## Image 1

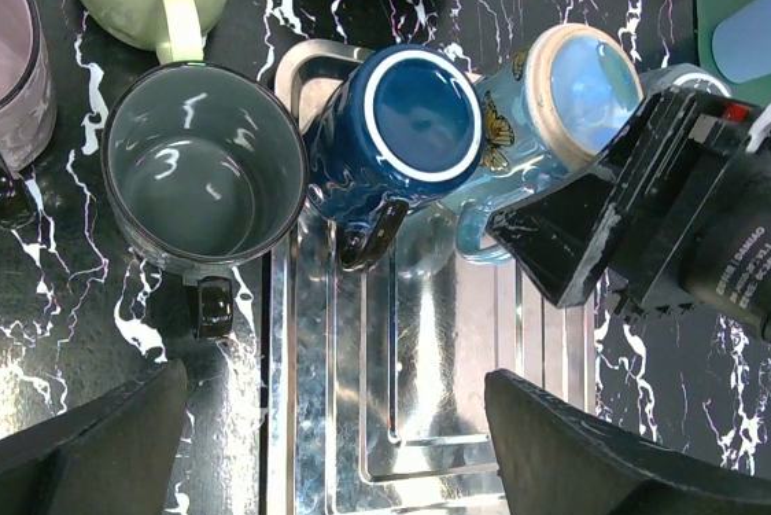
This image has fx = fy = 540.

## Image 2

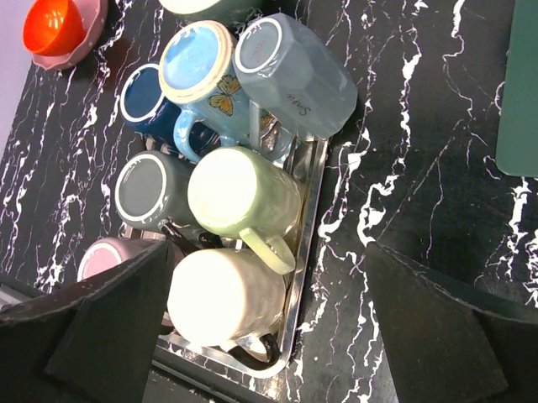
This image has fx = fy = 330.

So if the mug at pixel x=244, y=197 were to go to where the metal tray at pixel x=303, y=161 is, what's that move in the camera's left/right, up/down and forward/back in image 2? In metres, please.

Right 0.058 m, up 0.041 m and forward 0.080 m

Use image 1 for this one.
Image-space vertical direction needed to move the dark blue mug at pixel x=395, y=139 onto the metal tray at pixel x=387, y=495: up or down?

Down

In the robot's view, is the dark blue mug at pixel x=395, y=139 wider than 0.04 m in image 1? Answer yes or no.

Yes

